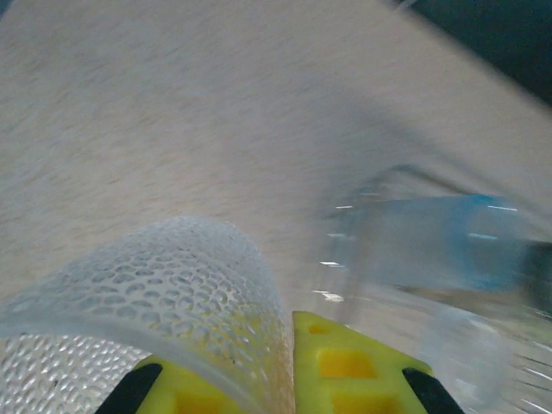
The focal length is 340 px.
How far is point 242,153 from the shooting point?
0.342m

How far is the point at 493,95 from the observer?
501 mm

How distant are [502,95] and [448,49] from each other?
11.8 centimetres

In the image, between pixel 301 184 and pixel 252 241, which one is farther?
pixel 301 184

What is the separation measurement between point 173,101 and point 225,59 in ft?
0.241

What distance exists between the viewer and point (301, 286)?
0.347 metres

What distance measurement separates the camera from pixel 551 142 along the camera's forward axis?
21.15 inches

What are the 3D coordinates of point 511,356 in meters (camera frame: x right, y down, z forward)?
(0.315, 0.200, 0.443)

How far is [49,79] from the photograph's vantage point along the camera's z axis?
11.30 inches

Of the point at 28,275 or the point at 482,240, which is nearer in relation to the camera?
the point at 482,240

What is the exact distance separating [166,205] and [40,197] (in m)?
0.099

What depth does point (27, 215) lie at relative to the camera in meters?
0.268

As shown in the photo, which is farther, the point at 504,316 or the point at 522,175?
the point at 522,175

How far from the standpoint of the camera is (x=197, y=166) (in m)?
0.324

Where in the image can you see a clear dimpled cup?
[164,285]

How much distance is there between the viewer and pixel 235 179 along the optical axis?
33.6cm

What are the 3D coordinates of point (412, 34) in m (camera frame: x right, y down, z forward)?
(0.187, -0.235, 0.455)

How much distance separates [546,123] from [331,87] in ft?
1.316
